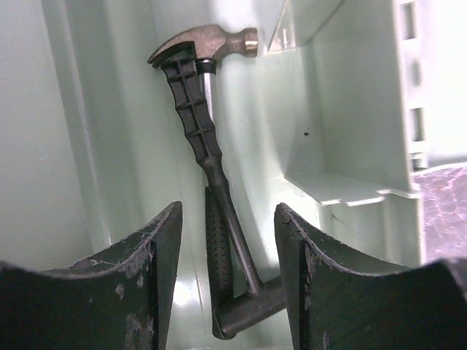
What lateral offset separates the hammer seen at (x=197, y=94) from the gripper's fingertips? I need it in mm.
22 millimetres to the left to line up with the hammer seen at (x=197, y=94).
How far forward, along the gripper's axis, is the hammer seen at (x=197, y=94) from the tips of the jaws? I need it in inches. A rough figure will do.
Around 4 inches to go.
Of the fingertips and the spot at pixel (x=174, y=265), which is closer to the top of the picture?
The fingertips are closer to the top edge than the spot at pixel (x=174, y=265).
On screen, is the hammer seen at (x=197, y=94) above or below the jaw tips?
The hammer seen at (x=197, y=94) appears above the jaw tips in the picture.
